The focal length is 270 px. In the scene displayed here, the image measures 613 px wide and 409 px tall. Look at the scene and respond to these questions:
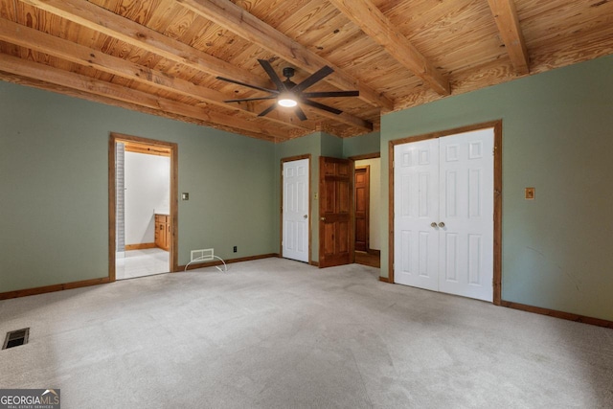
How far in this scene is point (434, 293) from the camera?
3621 mm

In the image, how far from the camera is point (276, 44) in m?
2.54

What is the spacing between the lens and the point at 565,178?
2.80m

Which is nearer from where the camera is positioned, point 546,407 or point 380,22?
point 546,407

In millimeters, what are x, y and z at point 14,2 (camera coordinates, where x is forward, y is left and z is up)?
(2240, 2451, 1698)

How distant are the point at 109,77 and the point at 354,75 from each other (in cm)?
324

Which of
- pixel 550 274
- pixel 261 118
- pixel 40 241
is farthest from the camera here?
pixel 261 118

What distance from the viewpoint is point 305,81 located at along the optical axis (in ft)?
8.93

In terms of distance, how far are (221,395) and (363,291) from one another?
243 centimetres

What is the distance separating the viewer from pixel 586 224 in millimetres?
2695

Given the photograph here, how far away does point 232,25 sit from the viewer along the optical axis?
2242 millimetres

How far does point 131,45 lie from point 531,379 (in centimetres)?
454

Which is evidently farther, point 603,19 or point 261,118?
point 261,118

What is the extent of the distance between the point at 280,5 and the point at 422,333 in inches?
123

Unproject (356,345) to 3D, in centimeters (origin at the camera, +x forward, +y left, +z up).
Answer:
(221, -42, -117)

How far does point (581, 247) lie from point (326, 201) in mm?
3535

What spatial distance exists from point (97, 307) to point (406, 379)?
10.7 feet

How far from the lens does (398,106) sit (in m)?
4.09

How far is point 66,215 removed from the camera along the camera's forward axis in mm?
3697

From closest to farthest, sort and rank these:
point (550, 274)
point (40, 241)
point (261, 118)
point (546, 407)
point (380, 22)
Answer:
point (546, 407)
point (380, 22)
point (550, 274)
point (40, 241)
point (261, 118)

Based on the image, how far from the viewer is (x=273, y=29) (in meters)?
2.50

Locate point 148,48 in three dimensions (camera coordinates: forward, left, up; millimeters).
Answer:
(2602, 1538, 1524)

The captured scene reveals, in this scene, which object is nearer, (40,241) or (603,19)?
(603,19)
